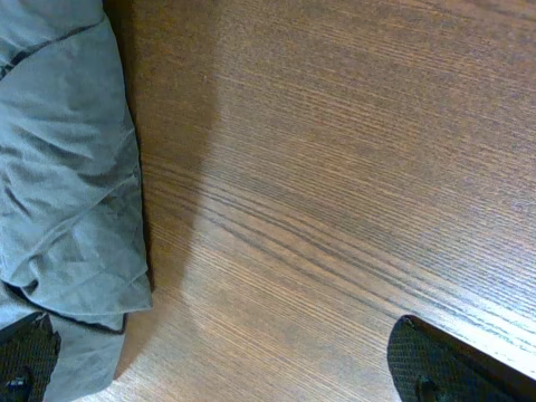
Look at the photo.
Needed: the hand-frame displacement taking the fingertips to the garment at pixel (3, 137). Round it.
Move the gripper 0.15 meters left, 0.01 meters up and 0.17 meters forward.
